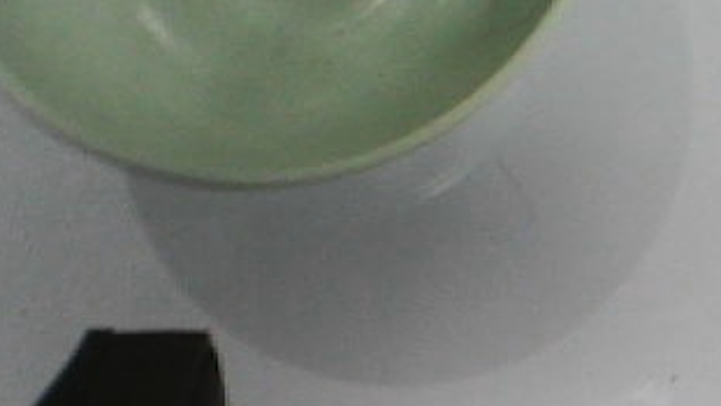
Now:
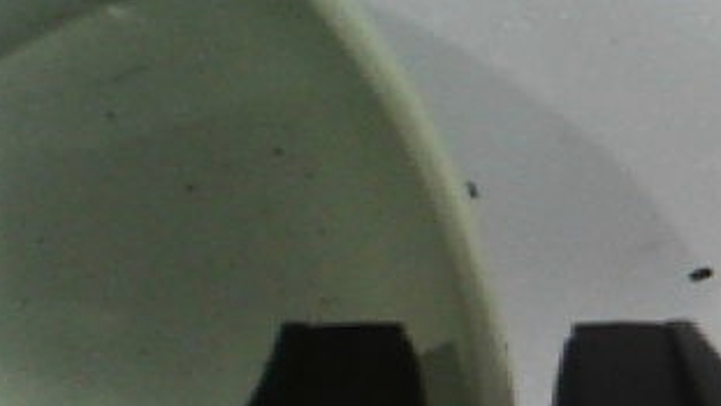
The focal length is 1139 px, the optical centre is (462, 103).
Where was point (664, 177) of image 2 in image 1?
out of view
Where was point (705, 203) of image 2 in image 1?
out of view
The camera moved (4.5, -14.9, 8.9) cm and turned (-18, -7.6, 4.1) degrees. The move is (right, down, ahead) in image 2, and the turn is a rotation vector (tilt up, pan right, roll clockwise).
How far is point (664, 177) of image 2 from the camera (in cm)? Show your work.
Same point in image 1: out of view, so can't triangulate
Depth by eye ≈ 15.9 cm
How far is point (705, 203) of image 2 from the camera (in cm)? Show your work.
Same point in image 1: out of view, so can't triangulate
Depth by eye ≈ 15.9 cm
